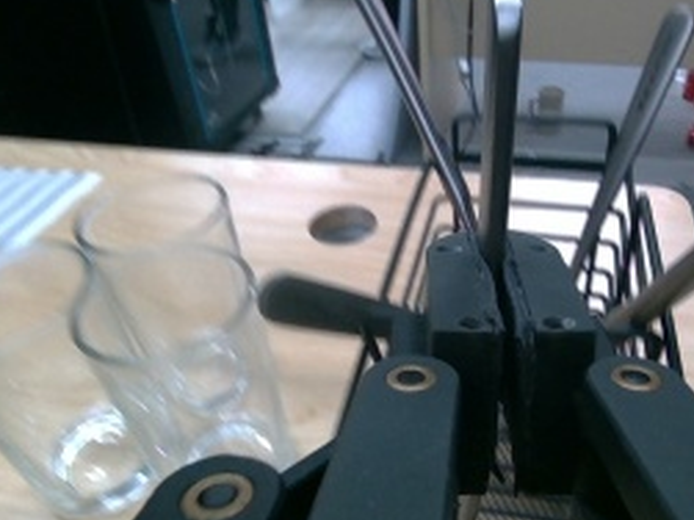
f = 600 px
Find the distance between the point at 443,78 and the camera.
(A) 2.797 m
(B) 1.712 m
(B)
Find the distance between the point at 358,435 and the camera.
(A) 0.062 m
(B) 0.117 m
(A)
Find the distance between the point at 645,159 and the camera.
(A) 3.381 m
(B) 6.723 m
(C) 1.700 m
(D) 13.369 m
(C)
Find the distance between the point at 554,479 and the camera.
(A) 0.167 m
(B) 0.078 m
(B)
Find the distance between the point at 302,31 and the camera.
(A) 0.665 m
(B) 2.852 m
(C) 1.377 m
(B)
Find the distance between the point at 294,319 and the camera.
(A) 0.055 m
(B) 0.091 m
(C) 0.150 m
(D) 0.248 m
(C)
